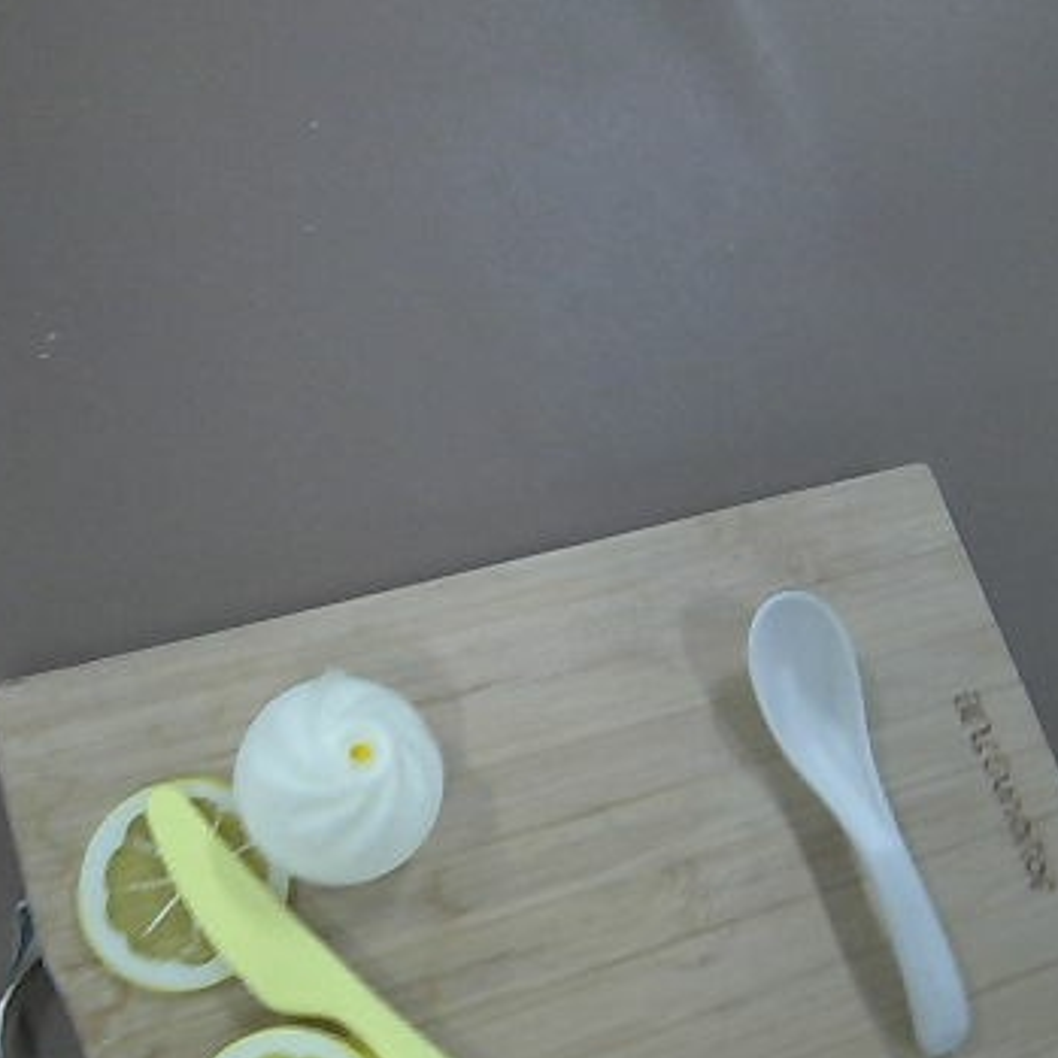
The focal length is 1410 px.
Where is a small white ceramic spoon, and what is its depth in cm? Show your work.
Position in the image: (804, 671)
Opposite edges: (779, 596), (933, 1056)
Span in the image = √((933 - 779)² + (1056 - 596)²) = 485 px
Real span ≈ 15.2 cm
Distance = focal length × real span / span in the image = 1410 × 15.2 / 485 = 44.2 cm
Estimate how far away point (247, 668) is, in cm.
43.4
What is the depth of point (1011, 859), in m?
0.472
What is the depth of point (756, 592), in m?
0.482
